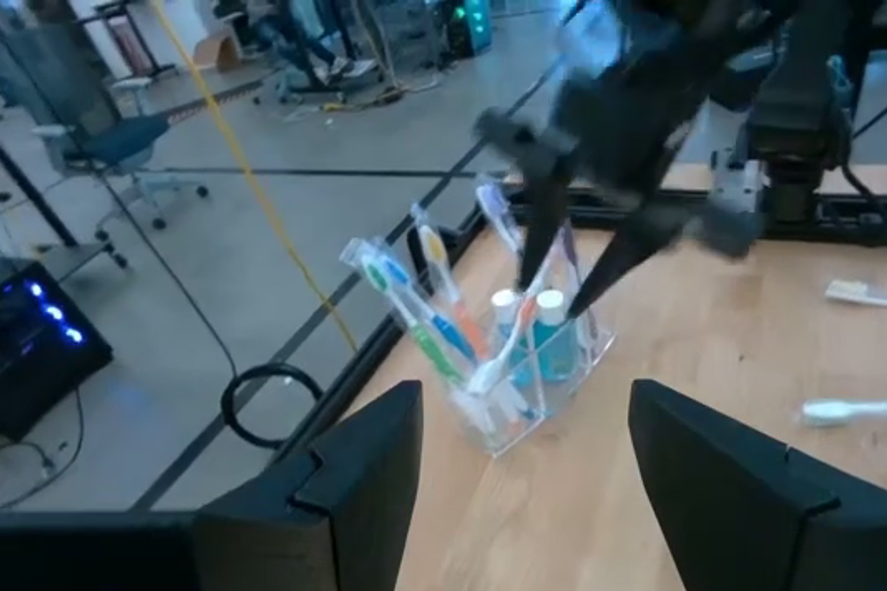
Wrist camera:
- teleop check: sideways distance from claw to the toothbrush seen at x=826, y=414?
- Right by 26 centimeters.
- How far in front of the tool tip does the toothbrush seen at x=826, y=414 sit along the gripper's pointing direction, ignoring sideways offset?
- 26 centimeters.
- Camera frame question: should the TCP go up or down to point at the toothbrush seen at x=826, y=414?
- Down.
